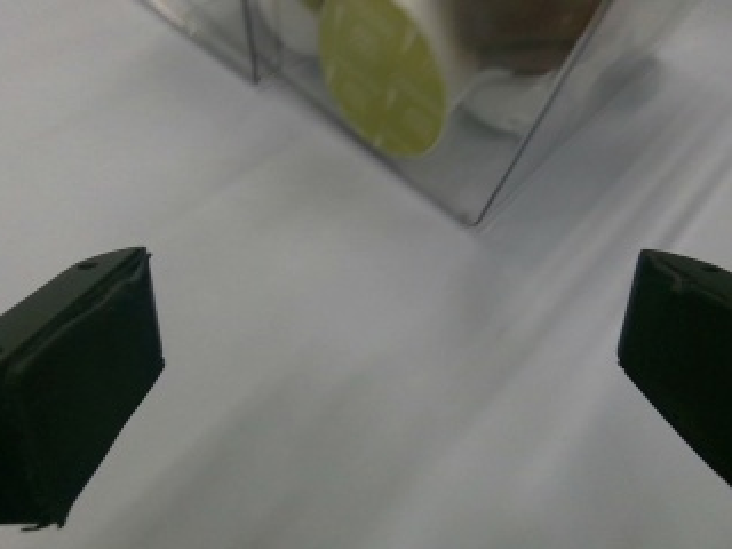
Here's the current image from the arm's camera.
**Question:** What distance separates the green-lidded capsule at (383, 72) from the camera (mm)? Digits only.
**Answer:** 147

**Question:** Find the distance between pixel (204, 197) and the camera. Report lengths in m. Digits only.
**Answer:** 0.166

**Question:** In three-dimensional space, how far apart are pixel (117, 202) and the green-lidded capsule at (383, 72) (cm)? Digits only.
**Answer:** 9.6

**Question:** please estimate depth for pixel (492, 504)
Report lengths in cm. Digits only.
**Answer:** 12.5

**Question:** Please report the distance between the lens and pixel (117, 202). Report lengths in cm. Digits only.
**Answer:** 16.3

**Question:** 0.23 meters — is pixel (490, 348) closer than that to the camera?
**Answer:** Yes

